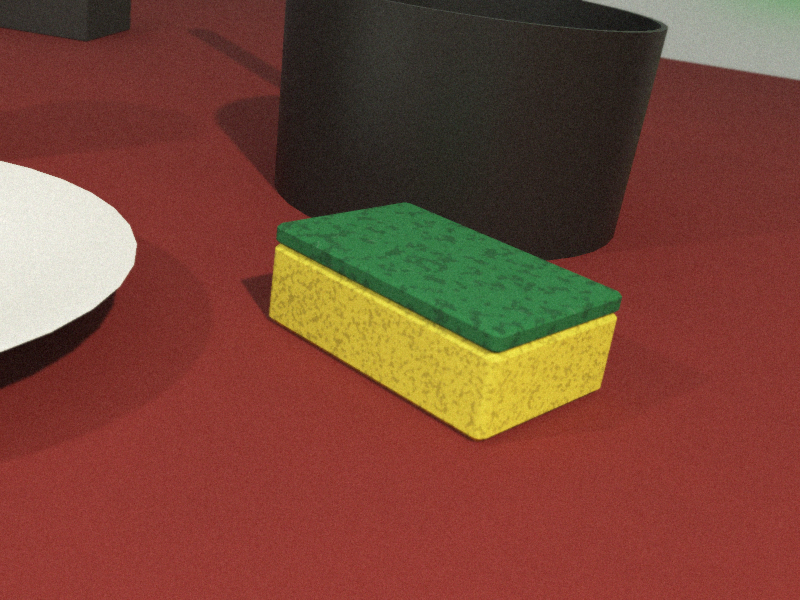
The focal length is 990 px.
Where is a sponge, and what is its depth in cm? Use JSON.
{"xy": [443, 314], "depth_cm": 26.5}
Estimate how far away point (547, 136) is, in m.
0.39
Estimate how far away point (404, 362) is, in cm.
27.9
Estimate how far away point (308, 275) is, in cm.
30.2
